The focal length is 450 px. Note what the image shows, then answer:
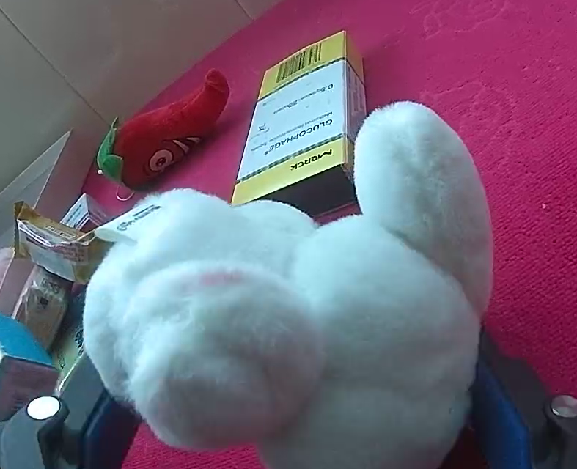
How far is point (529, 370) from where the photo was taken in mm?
84

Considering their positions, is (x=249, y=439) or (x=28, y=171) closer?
(x=249, y=439)

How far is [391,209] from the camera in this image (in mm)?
90

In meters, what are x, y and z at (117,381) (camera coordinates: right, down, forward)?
(-0.030, 0.027, 0.074)

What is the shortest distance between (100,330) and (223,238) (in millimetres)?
29

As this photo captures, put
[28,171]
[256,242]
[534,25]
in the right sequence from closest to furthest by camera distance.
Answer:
[256,242] → [534,25] → [28,171]

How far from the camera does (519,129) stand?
15.0cm

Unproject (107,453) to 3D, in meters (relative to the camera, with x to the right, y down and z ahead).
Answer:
(-0.036, 0.044, 0.077)

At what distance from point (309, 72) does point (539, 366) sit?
18.0 cm

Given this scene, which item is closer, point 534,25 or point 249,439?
point 249,439

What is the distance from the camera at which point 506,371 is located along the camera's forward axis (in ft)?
0.275

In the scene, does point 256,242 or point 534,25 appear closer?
point 256,242

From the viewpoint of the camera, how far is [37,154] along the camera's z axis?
47.9cm

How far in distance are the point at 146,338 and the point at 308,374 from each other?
0.027 m

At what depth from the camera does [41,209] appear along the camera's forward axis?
1.134 ft

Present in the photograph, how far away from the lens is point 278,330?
0.227ft

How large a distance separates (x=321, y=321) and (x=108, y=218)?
9.95 inches

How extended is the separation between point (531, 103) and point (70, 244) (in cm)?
23.5

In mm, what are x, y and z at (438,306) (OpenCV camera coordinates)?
(28, 14, 82)

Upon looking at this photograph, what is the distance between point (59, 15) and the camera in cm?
38.2

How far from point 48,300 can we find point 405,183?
0.210 m

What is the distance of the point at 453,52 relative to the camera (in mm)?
201

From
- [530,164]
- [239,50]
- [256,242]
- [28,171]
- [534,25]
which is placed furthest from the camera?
[28,171]
